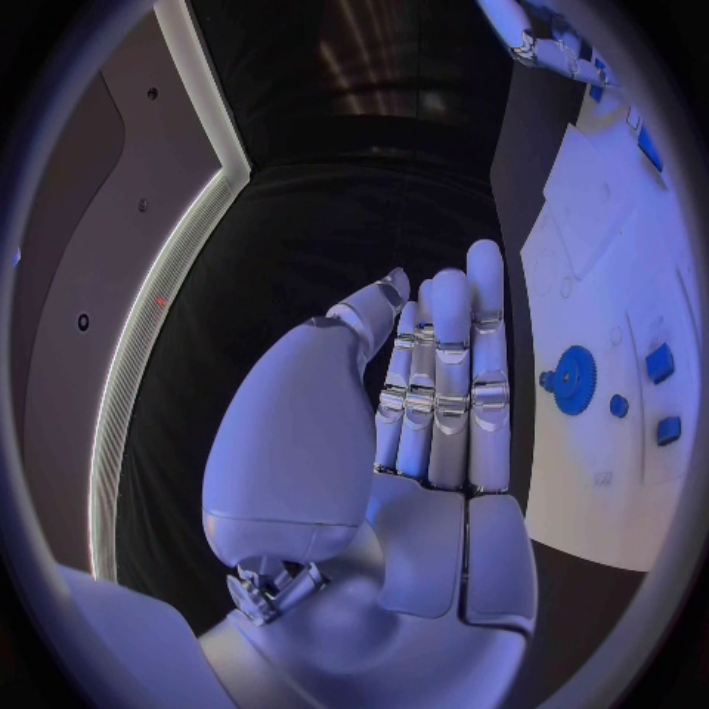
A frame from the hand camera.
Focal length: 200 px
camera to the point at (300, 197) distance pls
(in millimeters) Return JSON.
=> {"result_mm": 1112}
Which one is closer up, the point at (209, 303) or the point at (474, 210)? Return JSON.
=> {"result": "point at (474, 210)"}
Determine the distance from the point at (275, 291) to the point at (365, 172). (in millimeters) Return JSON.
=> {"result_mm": 834}
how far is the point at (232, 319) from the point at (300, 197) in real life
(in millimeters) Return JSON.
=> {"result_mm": 757}
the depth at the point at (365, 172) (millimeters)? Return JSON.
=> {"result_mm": 1064}
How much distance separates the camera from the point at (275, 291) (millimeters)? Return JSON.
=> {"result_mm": 873}
